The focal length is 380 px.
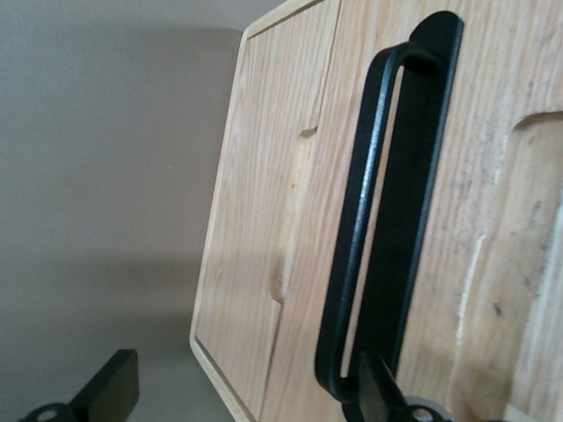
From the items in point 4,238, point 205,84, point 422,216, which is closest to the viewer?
point 422,216

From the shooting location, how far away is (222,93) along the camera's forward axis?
378 mm

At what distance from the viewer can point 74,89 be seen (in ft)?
1.02

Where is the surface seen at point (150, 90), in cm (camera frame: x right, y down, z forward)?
(-12.0, -11.0, 34.3)

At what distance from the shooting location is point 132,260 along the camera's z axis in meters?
0.36

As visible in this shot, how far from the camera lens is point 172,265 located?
37.9 centimetres

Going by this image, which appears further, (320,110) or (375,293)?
(320,110)

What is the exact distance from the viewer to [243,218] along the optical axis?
12.79 inches

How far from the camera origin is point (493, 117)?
14.5 centimetres

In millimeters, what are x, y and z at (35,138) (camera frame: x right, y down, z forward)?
(-201, -59, 303)

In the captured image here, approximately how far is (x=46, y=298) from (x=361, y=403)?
299mm

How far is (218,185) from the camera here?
0.38m

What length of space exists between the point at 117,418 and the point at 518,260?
0.488 feet

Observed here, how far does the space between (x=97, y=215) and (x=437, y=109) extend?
0.961ft

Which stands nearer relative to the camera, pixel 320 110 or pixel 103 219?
pixel 320 110

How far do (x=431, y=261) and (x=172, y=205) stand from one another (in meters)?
0.27

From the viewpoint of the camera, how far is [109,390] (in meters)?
0.12
